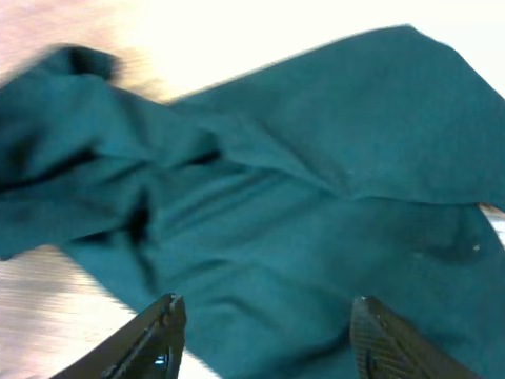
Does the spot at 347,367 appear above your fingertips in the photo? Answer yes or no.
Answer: No.
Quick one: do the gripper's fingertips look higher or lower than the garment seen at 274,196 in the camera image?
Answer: Lower.
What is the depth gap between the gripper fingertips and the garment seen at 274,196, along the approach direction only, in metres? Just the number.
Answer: 0.156
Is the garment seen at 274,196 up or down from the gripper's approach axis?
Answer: down
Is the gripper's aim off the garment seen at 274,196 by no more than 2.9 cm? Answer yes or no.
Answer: No.
